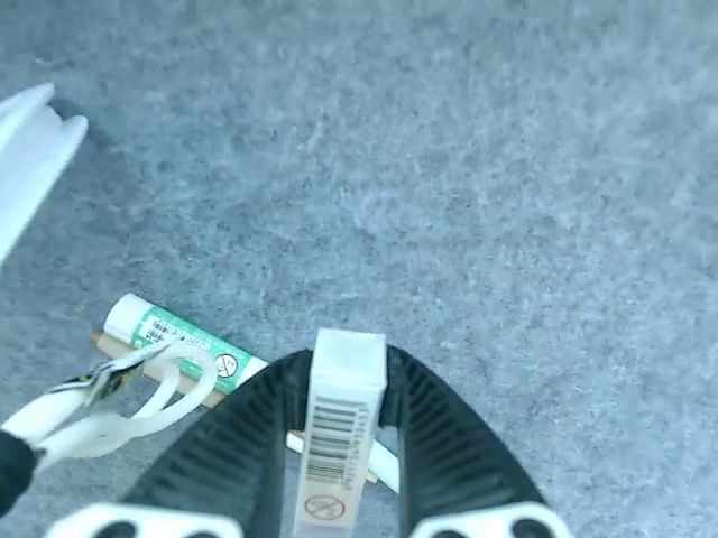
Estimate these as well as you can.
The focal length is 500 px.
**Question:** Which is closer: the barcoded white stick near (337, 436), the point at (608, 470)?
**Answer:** The barcoded white stick near (337, 436) is the nearer one.

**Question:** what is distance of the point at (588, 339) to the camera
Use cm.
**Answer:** Its depth is about 21.5 cm.

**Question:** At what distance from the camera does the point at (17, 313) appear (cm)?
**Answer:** Maybe 23.3 cm.

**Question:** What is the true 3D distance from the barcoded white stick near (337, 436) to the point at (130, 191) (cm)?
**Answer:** Estimated: 14.9 cm.

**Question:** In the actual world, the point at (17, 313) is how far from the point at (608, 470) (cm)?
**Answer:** That's roughly 28.1 cm.

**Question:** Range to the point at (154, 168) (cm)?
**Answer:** Close to 20.9 cm.

